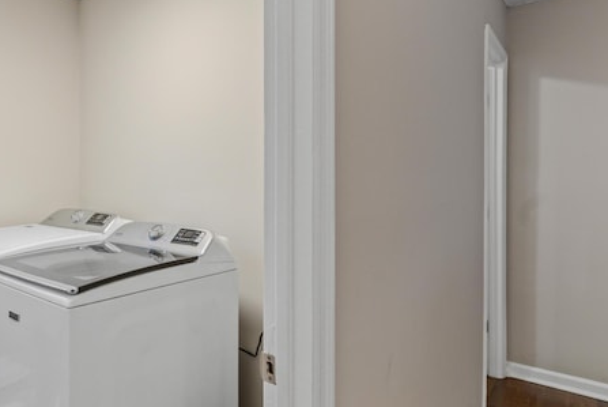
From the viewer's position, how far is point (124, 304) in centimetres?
133

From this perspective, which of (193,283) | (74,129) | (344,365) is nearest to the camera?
(344,365)

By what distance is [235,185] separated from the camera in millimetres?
1885

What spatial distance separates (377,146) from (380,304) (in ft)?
1.23

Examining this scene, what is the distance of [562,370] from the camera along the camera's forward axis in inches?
107

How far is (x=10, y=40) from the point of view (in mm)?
2184

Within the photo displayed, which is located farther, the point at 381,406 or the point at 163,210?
the point at 163,210

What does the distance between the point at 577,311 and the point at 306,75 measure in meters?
2.55

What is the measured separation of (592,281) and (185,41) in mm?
2522

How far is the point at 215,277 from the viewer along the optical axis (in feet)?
5.46

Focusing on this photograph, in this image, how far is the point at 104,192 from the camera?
2419 millimetres

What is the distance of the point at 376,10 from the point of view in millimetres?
988

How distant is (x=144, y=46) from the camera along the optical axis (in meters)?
2.18

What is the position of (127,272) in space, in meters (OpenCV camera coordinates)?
(-0.56, 0.22, 1.35)

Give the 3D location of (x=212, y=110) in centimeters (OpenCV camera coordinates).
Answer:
(-42, -42, 194)

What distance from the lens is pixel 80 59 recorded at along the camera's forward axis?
8.25 ft

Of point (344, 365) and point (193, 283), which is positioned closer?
point (344, 365)

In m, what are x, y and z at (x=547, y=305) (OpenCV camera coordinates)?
(1.40, 0.59, 2.72)

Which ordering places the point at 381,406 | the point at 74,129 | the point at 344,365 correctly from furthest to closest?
the point at 74,129 → the point at 381,406 → the point at 344,365

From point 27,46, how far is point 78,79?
326 millimetres

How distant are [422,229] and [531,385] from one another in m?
1.98

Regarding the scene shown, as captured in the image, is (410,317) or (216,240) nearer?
(410,317)

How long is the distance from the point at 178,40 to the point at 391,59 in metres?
1.34
